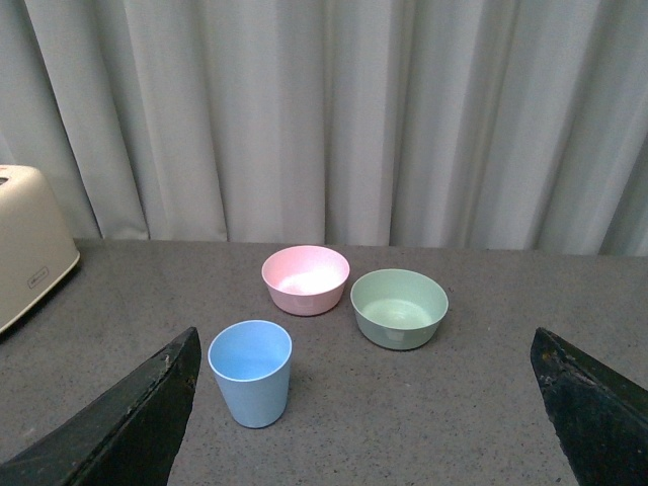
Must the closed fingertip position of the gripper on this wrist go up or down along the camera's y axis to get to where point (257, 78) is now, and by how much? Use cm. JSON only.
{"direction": "up", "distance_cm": 25.8}

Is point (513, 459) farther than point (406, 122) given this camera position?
No

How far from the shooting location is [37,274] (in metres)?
0.545

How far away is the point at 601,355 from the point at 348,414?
0.315m

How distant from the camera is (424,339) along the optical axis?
471 millimetres

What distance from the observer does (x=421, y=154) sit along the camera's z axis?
0.650 m

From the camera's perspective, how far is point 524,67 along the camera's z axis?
0.577m

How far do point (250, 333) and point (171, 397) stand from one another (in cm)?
32.8

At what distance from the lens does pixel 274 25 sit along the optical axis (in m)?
0.516

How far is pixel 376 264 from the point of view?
0.649m

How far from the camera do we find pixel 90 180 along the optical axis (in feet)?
2.097

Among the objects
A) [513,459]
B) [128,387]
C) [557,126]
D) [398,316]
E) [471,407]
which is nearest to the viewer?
[128,387]

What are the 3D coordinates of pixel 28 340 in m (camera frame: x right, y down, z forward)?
(-0.370, 0.116, 0.499)

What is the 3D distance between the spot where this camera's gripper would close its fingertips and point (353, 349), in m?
0.395

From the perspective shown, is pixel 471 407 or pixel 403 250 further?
pixel 403 250

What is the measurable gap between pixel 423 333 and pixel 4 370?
19.01 inches

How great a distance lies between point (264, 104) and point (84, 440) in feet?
1.855

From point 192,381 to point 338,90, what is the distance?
56.5 centimetres

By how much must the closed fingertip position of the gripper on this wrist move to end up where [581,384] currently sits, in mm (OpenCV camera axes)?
(45, 5, -19)

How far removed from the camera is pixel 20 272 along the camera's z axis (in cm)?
51.8

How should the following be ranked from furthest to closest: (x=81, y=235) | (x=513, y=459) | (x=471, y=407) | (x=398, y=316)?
(x=81, y=235) > (x=398, y=316) > (x=471, y=407) > (x=513, y=459)

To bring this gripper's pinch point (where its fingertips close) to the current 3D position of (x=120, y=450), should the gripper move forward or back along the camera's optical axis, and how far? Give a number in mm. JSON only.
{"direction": "back", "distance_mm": 33}

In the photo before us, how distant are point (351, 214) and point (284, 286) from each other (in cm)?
18.2

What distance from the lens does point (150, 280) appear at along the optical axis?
606 millimetres

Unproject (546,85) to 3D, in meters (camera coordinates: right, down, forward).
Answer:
(0.316, -0.231, 0.569)

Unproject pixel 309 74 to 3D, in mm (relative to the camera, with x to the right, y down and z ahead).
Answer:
(-21, -240, 555)

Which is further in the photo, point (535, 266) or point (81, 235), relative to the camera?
point (81, 235)
